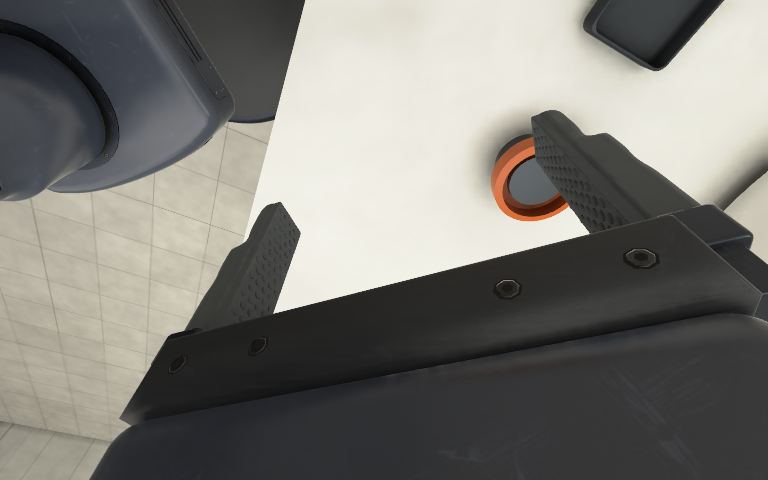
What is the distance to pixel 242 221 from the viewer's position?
60.04 inches

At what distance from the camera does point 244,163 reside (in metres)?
1.35

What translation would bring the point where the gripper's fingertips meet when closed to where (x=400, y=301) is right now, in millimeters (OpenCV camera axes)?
(-5, 37, -87)

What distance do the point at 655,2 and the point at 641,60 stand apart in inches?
1.95

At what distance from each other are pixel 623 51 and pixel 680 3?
6.4 centimetres

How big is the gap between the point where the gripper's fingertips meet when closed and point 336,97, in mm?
270

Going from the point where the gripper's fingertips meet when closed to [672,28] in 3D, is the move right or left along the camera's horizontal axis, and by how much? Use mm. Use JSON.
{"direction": "right", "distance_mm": 267}

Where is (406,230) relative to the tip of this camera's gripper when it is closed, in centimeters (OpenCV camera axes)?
(2.4, 1.2, 33.8)

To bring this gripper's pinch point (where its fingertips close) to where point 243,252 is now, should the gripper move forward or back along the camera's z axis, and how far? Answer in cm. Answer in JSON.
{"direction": "back", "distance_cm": 2.1}

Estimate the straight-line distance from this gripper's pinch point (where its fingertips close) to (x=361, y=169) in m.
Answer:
0.29

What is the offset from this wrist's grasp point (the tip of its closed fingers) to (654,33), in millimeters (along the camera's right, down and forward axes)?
(252, -173, 182)

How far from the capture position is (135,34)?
351 mm

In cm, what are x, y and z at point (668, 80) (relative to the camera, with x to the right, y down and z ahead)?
(29.6, -16.6, 36.4)

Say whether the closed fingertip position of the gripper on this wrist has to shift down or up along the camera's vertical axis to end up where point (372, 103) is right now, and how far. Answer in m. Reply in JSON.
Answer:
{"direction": "up", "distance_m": 0.125}

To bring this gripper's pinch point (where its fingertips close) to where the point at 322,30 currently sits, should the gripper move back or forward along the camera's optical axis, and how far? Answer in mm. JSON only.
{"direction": "forward", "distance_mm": 190}

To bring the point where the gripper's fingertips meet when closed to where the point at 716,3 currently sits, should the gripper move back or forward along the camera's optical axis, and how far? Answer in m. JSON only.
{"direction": "forward", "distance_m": 0.150}

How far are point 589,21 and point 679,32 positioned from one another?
3.60 inches

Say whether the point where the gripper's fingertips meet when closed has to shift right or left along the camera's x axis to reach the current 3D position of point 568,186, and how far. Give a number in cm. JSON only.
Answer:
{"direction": "right", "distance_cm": 5.1}

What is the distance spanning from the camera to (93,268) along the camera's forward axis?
1.72 m

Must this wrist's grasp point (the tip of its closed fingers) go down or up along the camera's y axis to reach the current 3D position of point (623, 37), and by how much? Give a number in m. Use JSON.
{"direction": "up", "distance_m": 0.171}
